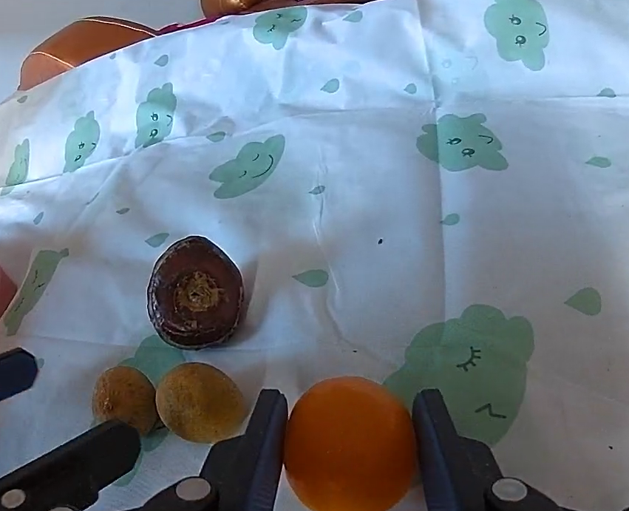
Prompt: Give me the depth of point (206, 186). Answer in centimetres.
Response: It's about 26.4 cm away.

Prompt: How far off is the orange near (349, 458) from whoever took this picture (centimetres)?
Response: Estimated at 9.9 cm.

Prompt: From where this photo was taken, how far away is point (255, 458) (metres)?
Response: Close to 0.086 m.

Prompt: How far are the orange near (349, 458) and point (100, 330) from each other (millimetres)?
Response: Roughly 146 mm in a straight line.

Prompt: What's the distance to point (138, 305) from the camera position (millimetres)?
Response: Around 201 mm.

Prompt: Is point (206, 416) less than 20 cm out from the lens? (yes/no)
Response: Yes

